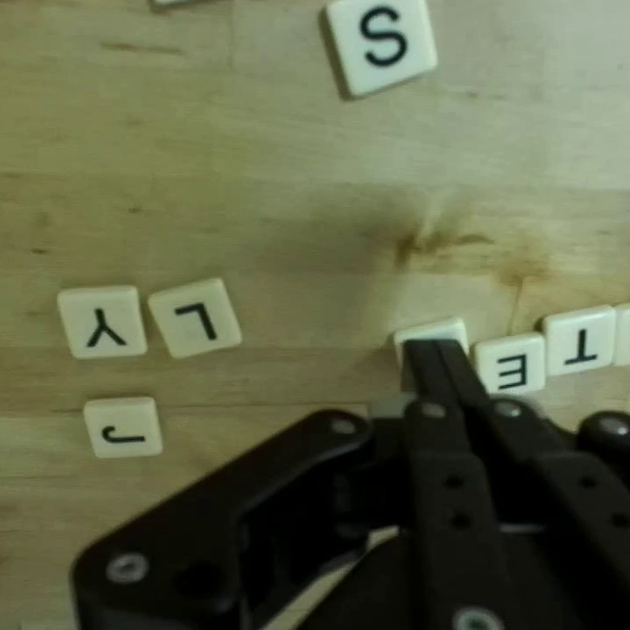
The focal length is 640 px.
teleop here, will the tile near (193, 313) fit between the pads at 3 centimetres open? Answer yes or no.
Yes.
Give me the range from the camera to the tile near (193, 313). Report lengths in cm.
15.9 centimetres.
